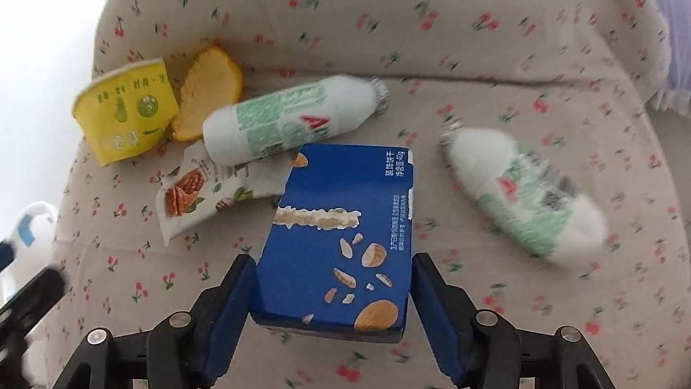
Any idea how wide the blue biscuit box at (335, 263) is? Give it in millimetres. Return JSON. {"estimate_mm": 56}
What's the camera's distance to the snack wrapper at (206, 187)? Give it in millimetres. Return JSON. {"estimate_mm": 185}
Camera-to-blue biscuit box at (335, 263) range? Give it in millimetres. Return JSON. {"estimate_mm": 109}
